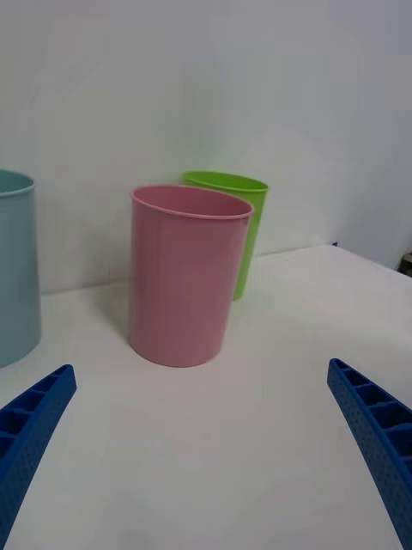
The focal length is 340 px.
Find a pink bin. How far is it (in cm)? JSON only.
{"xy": [186, 259], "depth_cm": 39.5}
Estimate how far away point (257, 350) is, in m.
0.528
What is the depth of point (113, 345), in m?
0.498
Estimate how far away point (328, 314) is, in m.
0.668
